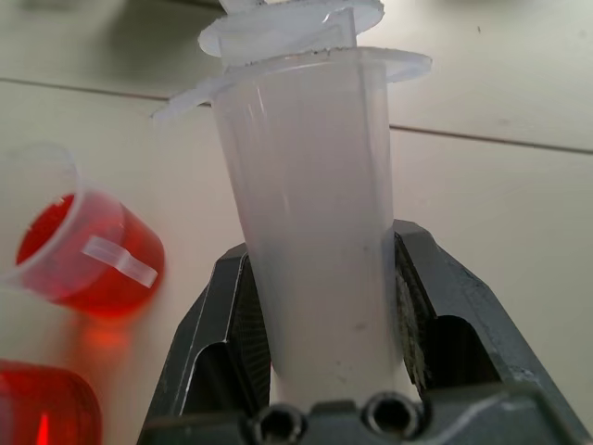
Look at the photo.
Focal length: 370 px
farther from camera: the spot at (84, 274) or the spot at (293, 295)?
The spot at (84, 274)
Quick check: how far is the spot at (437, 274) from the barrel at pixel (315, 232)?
0.9 inches
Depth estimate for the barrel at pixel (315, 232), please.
2.8 inches
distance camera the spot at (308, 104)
2.7 inches
